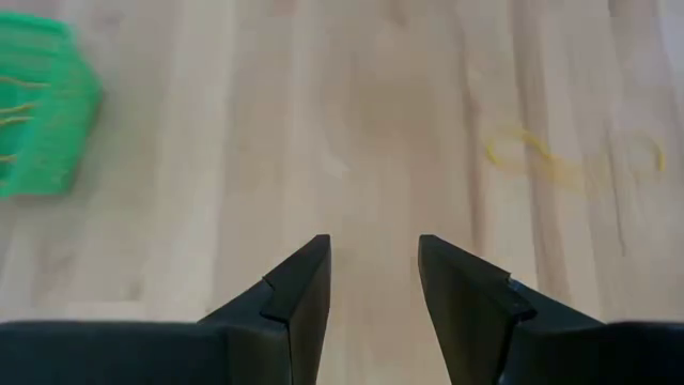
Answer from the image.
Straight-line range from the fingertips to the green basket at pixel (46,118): 22.1cm.
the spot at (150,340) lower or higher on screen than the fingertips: Lower.
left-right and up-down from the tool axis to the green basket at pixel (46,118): Left by 18.9cm and up by 2.9cm.
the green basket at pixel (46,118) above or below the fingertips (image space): Above.
